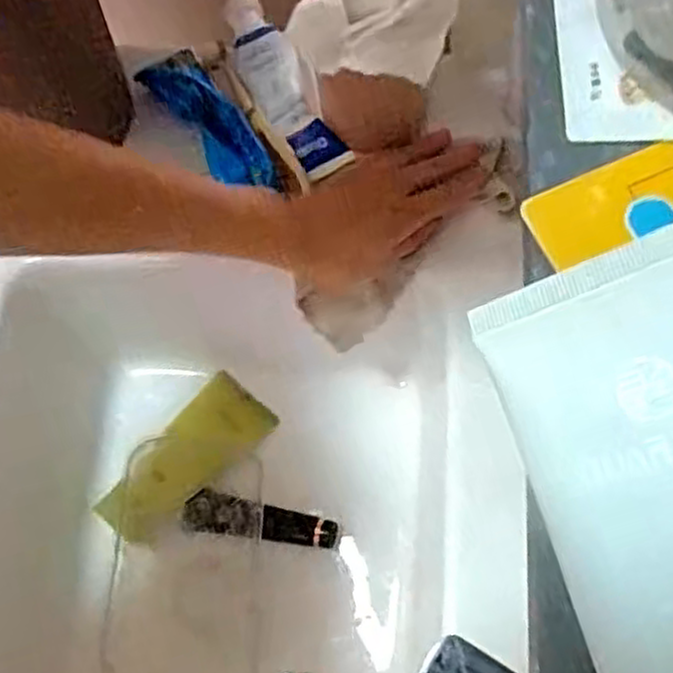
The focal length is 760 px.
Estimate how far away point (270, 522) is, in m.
0.619
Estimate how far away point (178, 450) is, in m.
0.629
